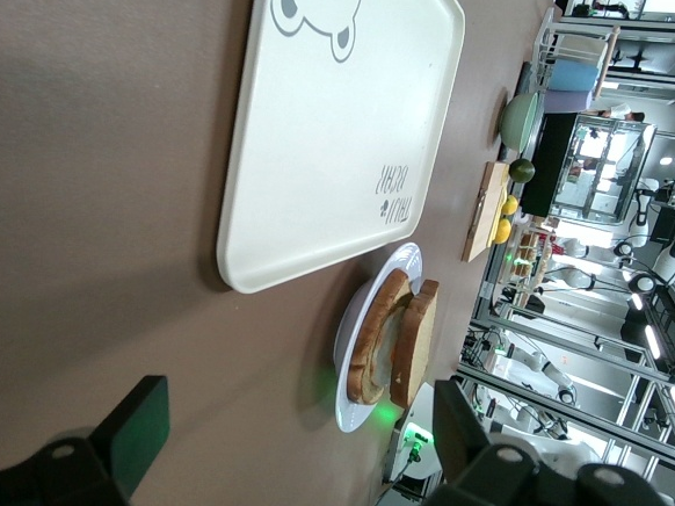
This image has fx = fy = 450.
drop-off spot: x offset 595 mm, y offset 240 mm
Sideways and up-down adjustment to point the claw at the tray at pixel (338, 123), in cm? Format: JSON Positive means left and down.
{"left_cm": -1.6, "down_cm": -12.9}

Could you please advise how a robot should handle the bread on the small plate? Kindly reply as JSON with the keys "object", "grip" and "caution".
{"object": "bread", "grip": "light pinch on the crust sides", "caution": "squeeze gently so the soft slices are not crushed or pulled apart"}

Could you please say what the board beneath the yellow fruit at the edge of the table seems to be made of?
It seems to be wood.

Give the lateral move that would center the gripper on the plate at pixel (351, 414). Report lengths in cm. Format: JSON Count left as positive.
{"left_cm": -3.4}

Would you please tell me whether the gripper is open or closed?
It is open.

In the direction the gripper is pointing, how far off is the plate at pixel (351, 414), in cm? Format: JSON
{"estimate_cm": 30.4}

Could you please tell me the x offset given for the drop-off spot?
595 mm

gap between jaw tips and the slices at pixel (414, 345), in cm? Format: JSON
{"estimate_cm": 28.8}

